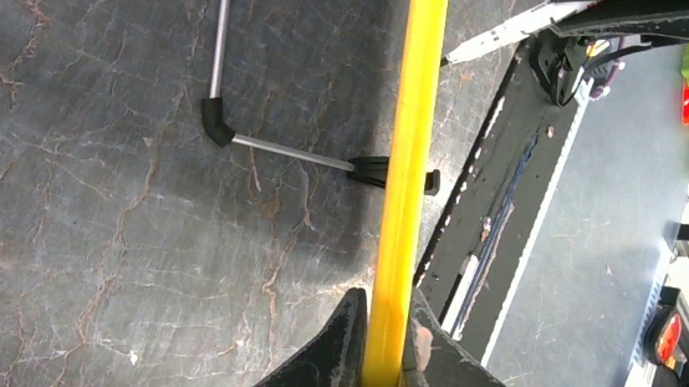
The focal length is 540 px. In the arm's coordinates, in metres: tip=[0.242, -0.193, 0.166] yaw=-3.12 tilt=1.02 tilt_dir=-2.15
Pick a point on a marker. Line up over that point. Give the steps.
Marker: at (545, 13)
Spot straight below the gripper: (161, 247)
Error right in the image: about 0.105 m
Error up in the image: about 0.101 m
Image right, in the arm's axes = (cos(yaw), sin(yaw)) = (cos(-3.12), sin(-3.12)) = (-1.000, -0.022)
Image up, in the arm's axes = (-sin(yaw), cos(yaw)) = (0.022, -1.000)
Move = error right * image right + error up * image up = 0.105 * (-1.000, -0.022) + 0.101 * (0.022, -1.000) = (-0.103, -0.103) m
Target = tip + move = (0.242, -0.193) + (-0.103, -0.103) = (0.139, -0.296) m
Distance to move = sqrt((-0.103)^2 + (-0.103)^2) = 0.146 m
Lined up before the move (within 0.02 m)? 0.146 >= 0.02, so no
